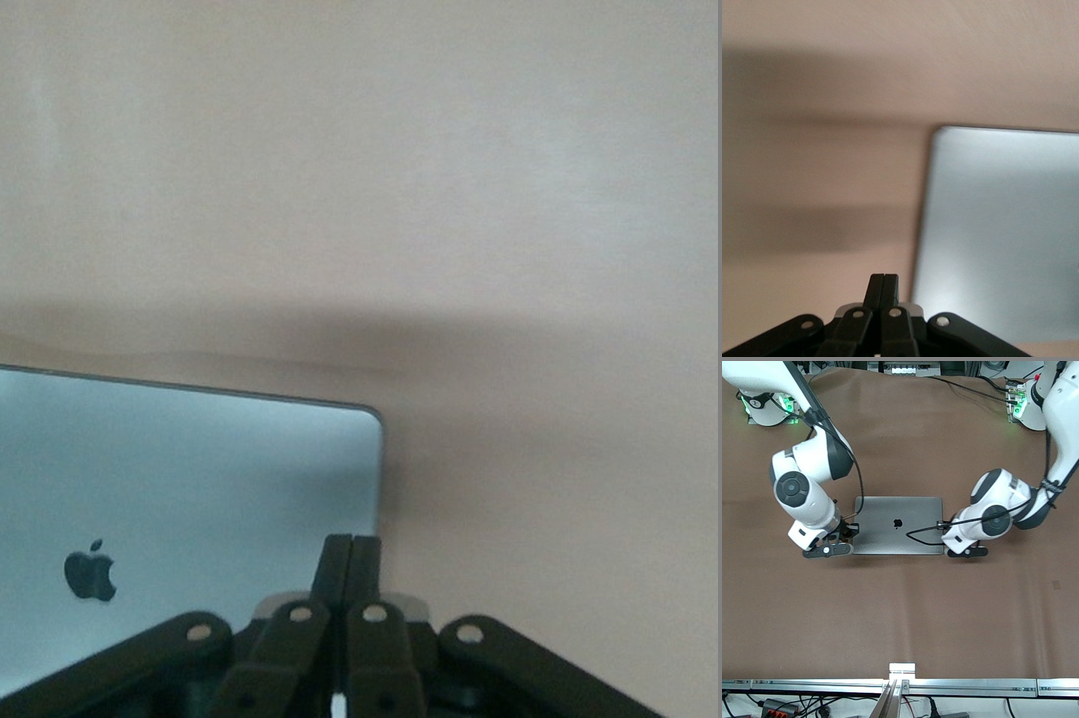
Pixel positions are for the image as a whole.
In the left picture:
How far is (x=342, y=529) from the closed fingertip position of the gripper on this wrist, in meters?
0.133

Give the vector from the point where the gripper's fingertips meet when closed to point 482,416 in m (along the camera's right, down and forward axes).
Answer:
(0.062, -0.032, 0.119)

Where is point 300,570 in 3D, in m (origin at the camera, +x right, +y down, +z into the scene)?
(-0.030, 0.110, 0.302)

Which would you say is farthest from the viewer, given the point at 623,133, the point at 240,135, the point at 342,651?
the point at 240,135

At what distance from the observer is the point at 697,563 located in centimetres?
27.7

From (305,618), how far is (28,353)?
265 millimetres

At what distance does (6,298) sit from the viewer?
1.028 feet

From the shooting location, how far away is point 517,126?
0.848 ft

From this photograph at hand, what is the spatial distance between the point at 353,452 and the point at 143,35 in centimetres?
22.3

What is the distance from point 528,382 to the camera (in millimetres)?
276

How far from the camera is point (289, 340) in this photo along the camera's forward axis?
0.958 feet

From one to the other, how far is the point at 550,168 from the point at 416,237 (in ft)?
0.225

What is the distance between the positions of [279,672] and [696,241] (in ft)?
0.831

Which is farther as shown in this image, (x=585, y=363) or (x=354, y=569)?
(x=585, y=363)

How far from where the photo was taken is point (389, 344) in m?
0.284

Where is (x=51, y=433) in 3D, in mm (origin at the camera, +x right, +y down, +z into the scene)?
(-160, 39, 310)

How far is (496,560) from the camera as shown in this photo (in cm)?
29.3

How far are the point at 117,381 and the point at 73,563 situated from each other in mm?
106

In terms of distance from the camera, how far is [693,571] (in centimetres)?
27.8

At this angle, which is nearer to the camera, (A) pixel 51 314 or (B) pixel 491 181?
(B) pixel 491 181

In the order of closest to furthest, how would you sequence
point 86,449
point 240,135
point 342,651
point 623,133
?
point 342,651
point 623,133
point 240,135
point 86,449

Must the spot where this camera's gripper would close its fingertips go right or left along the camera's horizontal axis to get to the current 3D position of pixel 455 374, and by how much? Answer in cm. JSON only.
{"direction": "right", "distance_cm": 4.8}

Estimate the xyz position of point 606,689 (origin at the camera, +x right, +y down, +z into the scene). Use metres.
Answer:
(0.041, 0.054, 0.092)

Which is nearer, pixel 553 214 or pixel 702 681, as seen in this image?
pixel 553 214

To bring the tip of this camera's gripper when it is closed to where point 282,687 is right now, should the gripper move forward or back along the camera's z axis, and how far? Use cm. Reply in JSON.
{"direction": "back", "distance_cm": 7.4}

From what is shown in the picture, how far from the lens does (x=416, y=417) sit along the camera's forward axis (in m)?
0.288

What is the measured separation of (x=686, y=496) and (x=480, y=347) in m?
0.125
